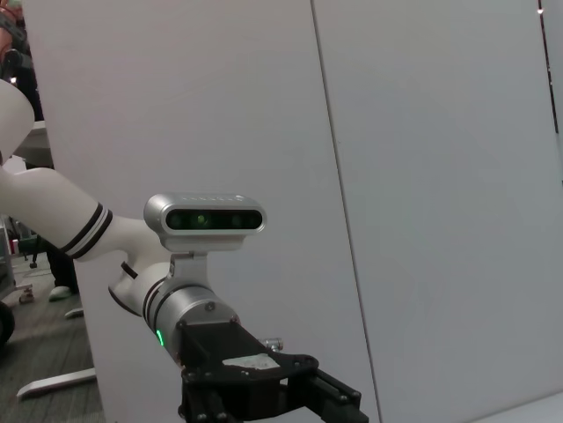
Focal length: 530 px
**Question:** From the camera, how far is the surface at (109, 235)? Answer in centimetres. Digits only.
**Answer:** 50.0

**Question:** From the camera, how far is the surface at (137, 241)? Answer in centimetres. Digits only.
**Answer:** 50.9

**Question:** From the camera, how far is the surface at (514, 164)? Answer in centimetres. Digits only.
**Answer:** 81.5

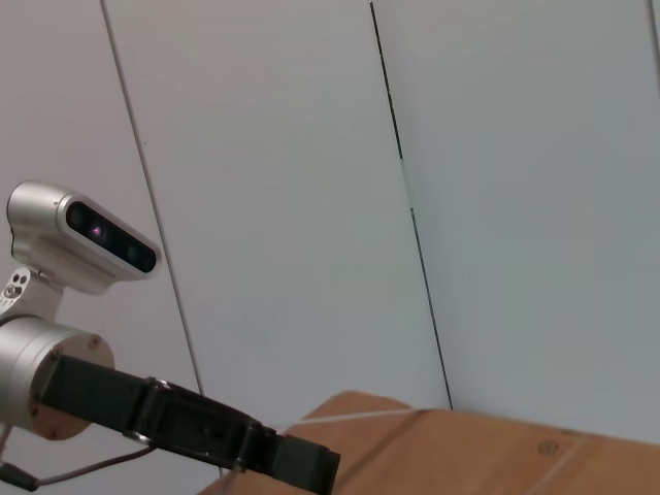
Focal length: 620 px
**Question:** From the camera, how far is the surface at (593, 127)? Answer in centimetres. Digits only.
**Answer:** 73.9

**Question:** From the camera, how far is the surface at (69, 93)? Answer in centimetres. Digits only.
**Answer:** 71.5

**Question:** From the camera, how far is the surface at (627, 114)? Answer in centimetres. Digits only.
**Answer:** 70.3

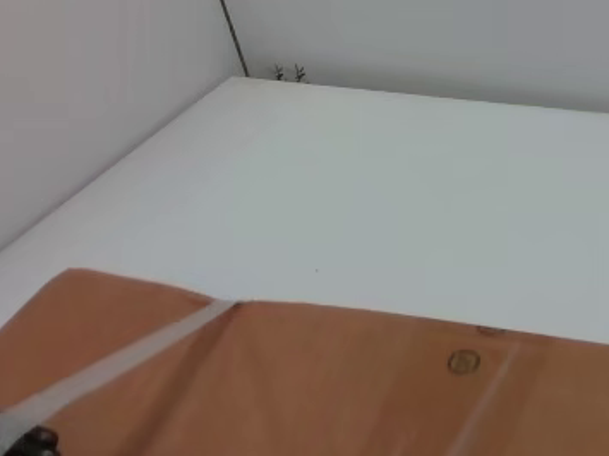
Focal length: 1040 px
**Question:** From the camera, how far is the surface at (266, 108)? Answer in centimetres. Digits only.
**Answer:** 93.3

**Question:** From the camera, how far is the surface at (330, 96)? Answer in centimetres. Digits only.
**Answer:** 91.9

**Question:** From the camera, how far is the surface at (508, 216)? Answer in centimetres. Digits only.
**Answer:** 68.0

